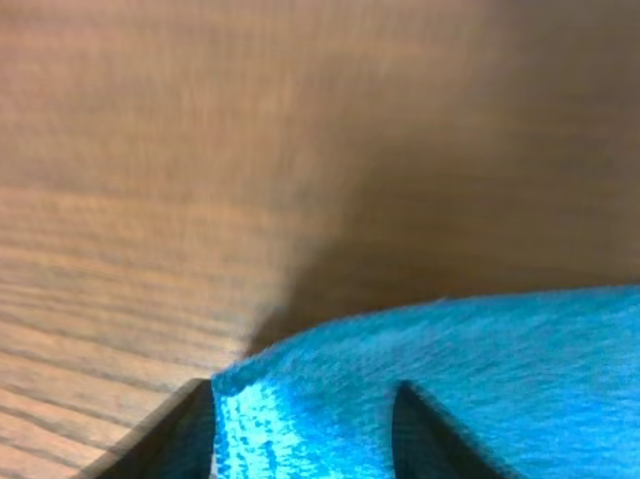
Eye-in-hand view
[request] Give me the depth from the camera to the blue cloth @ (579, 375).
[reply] 10.7 centimeters
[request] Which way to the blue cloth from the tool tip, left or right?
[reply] right
